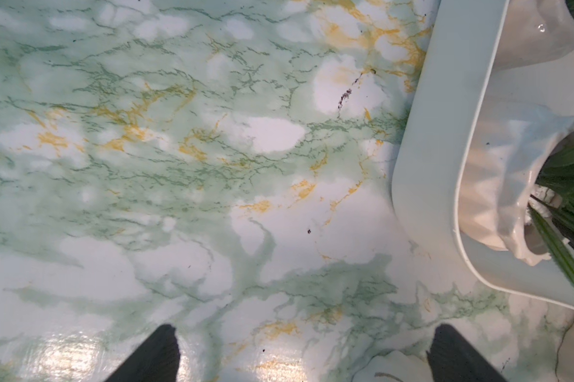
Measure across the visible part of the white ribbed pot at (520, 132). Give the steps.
Physical size ≈ 8.9 cm
Opposite edges: (492, 247), (542, 106)
Size in pixels = sqrt((542 - 492)^2 + (247 - 106)^2) = 150 px
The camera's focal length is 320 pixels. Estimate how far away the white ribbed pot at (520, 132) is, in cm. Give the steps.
Depth = focal length * physical size / size in pixels = 320 * 8.9 / 150 = 19.0 cm
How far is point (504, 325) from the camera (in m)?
0.309
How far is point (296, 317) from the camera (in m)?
0.232
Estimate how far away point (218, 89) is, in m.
0.205
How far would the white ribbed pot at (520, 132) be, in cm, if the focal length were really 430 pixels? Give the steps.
Depth = focal length * physical size / size in pixels = 430 * 8.9 / 150 = 25.5 cm
